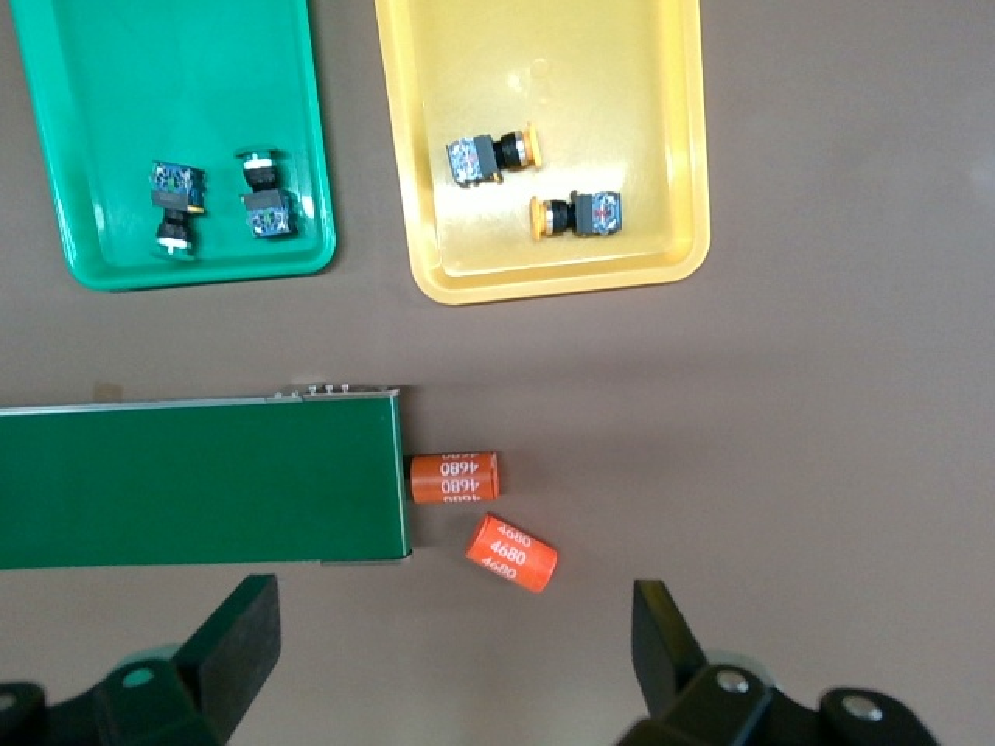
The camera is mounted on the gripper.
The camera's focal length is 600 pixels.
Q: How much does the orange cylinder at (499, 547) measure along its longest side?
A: about 0.083 m
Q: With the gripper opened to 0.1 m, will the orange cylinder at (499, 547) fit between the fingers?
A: yes
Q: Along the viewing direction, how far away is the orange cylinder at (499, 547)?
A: about 0.571 m
